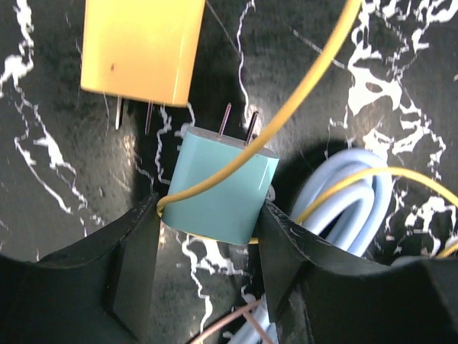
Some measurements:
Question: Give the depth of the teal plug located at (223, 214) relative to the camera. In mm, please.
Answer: 124

